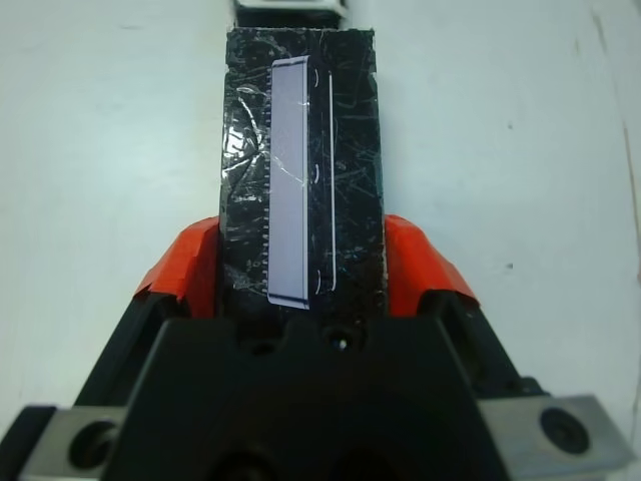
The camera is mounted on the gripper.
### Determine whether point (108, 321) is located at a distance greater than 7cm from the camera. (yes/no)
yes

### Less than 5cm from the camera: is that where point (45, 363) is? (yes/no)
no

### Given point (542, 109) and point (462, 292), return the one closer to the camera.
Point (462, 292) is nearer the lens.

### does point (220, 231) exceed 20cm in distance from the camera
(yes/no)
no

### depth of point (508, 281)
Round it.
It's 13cm away.

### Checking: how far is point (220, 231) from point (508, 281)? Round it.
Roughly 12cm.

